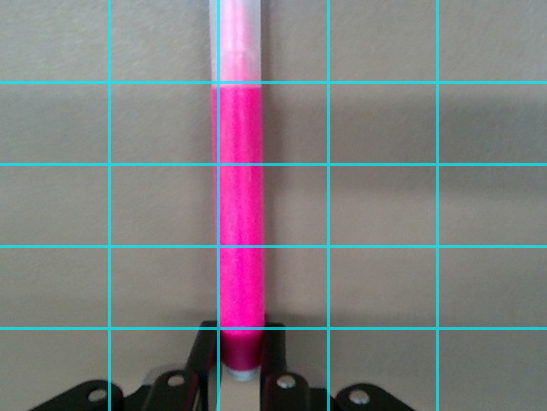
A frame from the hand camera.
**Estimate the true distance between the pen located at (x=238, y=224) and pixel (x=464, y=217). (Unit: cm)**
7.6 centimeters

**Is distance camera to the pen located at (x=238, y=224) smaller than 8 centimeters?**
no

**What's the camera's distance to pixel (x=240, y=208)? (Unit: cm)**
13.4 centimeters

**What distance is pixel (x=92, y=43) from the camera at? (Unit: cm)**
14.4 centimeters

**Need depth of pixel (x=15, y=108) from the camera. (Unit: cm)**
15.3 centimeters

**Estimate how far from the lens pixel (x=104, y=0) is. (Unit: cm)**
13.9 centimeters

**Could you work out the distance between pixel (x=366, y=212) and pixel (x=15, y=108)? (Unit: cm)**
12.8 centimeters

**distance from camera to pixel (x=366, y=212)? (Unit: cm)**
14.9 centimeters

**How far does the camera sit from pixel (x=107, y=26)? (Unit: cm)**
14.2 centimeters

